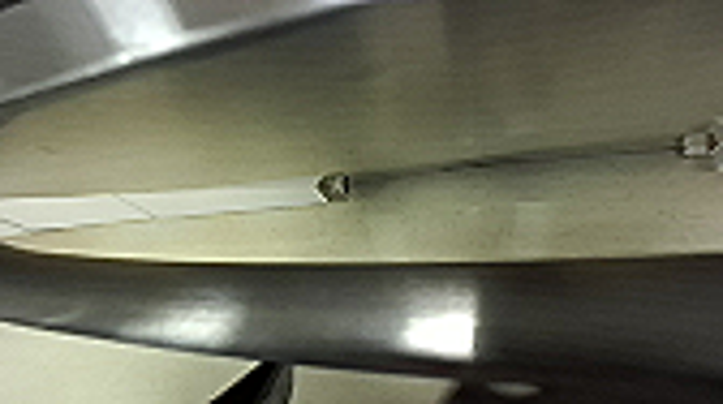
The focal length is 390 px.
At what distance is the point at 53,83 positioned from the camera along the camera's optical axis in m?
0.151

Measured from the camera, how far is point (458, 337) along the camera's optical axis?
81 millimetres

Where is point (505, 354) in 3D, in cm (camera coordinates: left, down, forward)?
(-2.9, 3.1, 7.8)

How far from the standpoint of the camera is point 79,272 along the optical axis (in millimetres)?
116

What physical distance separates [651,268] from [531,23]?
88 millimetres

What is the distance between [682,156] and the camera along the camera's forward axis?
0.692m

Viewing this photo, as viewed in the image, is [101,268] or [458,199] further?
[458,199]

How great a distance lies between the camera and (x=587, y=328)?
74 mm

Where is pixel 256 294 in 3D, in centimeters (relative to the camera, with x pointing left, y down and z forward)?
(2.6, 2.3, 9.8)

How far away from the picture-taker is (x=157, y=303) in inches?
4.03

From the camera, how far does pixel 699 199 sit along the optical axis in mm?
662

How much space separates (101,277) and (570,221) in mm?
762

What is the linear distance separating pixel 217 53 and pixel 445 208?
719mm

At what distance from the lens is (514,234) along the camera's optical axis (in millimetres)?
742

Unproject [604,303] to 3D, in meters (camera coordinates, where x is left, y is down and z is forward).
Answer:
(-0.047, 0.020, 0.075)

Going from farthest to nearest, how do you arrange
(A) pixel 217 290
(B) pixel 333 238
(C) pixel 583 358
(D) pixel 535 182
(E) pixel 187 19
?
(B) pixel 333 238 → (D) pixel 535 182 → (E) pixel 187 19 → (A) pixel 217 290 → (C) pixel 583 358

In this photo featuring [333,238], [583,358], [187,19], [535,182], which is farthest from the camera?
[333,238]

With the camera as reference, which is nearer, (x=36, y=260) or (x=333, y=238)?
(x=36, y=260)

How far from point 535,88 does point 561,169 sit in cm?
61.6

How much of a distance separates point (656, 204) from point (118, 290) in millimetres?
820

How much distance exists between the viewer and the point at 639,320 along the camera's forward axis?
7.2 cm

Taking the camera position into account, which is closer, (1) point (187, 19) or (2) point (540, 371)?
(2) point (540, 371)
